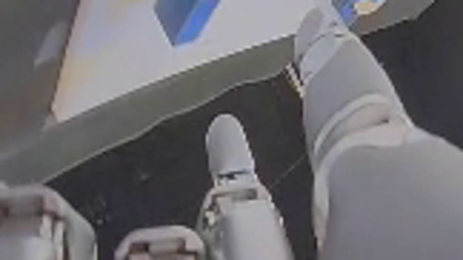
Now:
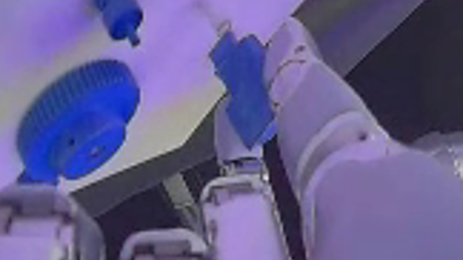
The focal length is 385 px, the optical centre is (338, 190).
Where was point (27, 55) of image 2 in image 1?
out of view
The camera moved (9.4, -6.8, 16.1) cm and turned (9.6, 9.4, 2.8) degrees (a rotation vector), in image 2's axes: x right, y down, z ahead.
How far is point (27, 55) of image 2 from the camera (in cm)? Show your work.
Same point in image 1: out of view, so can't triangulate
Depth by eye ~ 10.5 cm
